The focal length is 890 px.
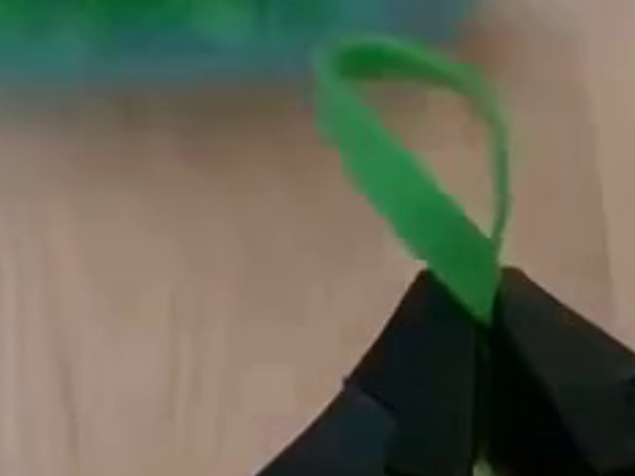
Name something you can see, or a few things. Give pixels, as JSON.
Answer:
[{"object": "green rubber band", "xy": [417, 140]}]

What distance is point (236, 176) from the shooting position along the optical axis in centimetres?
20.1

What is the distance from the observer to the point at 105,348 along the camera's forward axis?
0.641 feet

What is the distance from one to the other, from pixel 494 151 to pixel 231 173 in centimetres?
5.9

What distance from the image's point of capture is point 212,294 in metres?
0.194

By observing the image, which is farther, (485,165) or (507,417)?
(485,165)

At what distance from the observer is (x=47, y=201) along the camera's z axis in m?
0.208

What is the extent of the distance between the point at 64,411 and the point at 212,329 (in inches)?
1.37

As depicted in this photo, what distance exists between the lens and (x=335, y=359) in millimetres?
186

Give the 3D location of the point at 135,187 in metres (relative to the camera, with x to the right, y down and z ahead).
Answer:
(-0.041, -0.012, 0.205)

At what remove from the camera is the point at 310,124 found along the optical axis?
201 mm

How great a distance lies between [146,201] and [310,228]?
38 millimetres

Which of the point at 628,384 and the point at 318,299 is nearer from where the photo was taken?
the point at 628,384

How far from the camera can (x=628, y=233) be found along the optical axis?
18.1 centimetres

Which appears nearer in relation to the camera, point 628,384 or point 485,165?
point 628,384

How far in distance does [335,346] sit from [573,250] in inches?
2.10

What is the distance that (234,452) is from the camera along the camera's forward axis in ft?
0.605

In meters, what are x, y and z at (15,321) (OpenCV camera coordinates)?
(-0.065, 0.018, 0.201)
